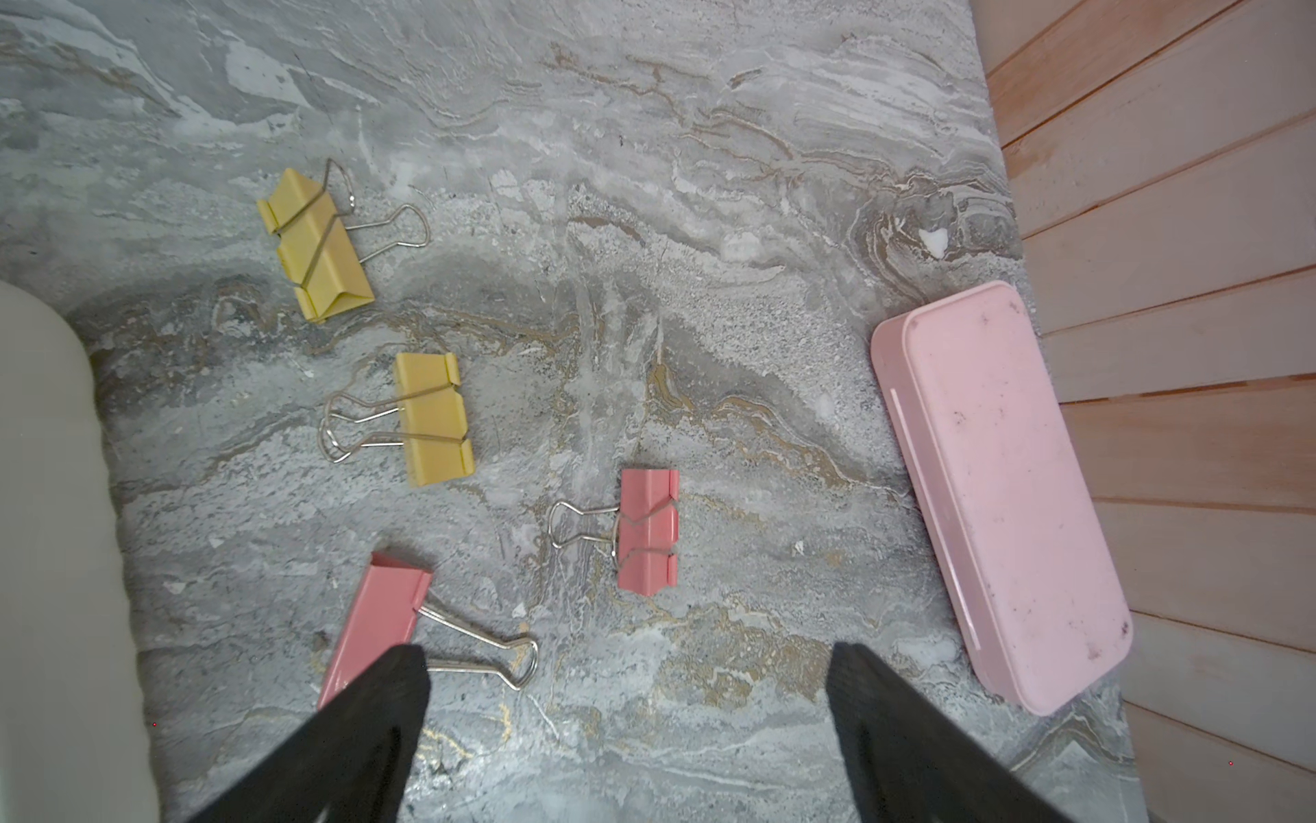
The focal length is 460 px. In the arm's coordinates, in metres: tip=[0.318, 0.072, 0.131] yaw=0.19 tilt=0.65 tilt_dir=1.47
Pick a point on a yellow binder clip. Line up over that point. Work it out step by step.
Yellow binder clip: at (432, 438)
Where the gripper would land: (577, 563)
Offset right in the picture ≈ -0.063 m
Offset up in the picture ≈ 0.051 m
Picture right, in the arm's axes = (cos(yaw), sin(yaw)) = (cos(0.19), sin(0.19)) = (0.982, 0.189)
Picture up, in the arm's axes = (-sin(yaw), cos(yaw)) = (-0.189, 0.982)
Move = offset right * picture right + offset up * picture up = -0.063 * (0.982, 0.189) + 0.051 * (-0.189, 0.982) = (-0.072, 0.038) m
New position = tip + move = (0.318, 0.072) + (-0.072, 0.038) = (0.246, 0.110) m
Distance to move = sqrt((-0.072)^2 + 0.038^2) = 0.081 m
Lined up to begin with (within 0.02 m)? 0.081 >= 0.02, so no
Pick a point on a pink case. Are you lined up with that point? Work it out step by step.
Pink case: at (1039, 604)
Where the gripper would land: (577, 563)
Offset right in the picture ≈ 0.239 m
Offset up in the picture ≈ -0.021 m
Picture right, in the arm's axes = (cos(yaw), sin(yaw)) = (cos(0.19), sin(0.19)) = (0.982, 0.189)
Picture up, in the arm's axes = (-sin(yaw), cos(yaw)) = (-0.189, 0.982)
Move = offset right * picture right + offset up * picture up = 0.239 * (0.982, 0.189) + (-0.021) * (-0.189, 0.982) = (0.239, 0.025) m
New position = tip + move = (0.318, 0.072) + (0.239, 0.025) = (0.557, 0.097) m
Distance to move = sqrt(0.239^2 + 0.025^2) = 0.240 m
Lined up (within 0.02 m)? 0.240 >= 0.02, so no
